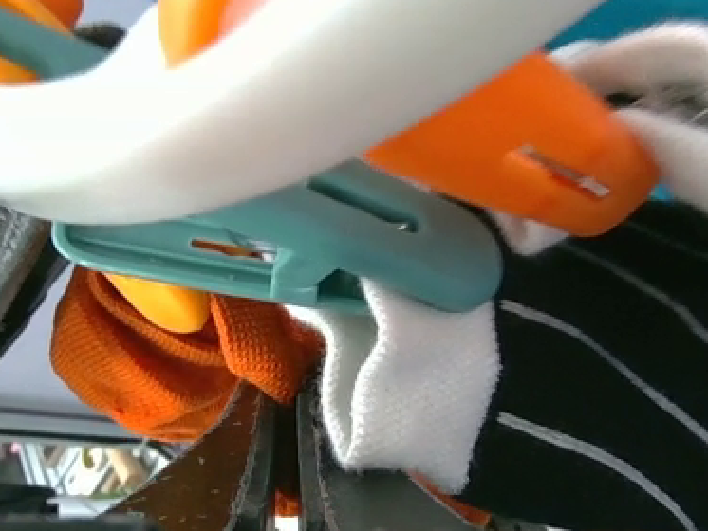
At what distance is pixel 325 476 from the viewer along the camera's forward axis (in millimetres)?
87

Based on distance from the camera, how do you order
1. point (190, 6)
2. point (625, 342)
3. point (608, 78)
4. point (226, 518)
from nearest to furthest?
point (190, 6)
point (226, 518)
point (608, 78)
point (625, 342)

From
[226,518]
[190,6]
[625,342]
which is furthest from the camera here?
[625,342]

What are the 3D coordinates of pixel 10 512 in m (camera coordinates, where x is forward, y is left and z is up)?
(0.466, 0.223, -0.161)

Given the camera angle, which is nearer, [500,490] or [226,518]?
[226,518]

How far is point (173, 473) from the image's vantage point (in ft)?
0.28

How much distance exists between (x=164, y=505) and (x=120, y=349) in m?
0.06

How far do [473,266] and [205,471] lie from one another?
40mm

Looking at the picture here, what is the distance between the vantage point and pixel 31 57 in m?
0.07

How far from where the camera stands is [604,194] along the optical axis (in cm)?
8.5

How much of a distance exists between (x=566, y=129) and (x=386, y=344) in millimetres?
31

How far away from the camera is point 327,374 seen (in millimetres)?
95

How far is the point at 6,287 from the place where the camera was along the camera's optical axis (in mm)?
109

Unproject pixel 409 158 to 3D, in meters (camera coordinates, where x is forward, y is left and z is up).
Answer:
(0.068, -0.005, 0.010)

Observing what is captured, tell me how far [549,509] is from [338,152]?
82 millimetres

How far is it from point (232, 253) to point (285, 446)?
2.8 centimetres

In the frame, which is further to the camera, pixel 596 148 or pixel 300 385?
pixel 300 385

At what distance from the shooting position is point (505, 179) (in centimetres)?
7.5

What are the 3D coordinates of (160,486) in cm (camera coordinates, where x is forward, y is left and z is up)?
(8.2, 2.2, -2.5)

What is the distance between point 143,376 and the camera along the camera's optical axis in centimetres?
13.3

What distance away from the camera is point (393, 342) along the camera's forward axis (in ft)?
0.29

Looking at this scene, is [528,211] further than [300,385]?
No

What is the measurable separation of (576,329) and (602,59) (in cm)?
4.0
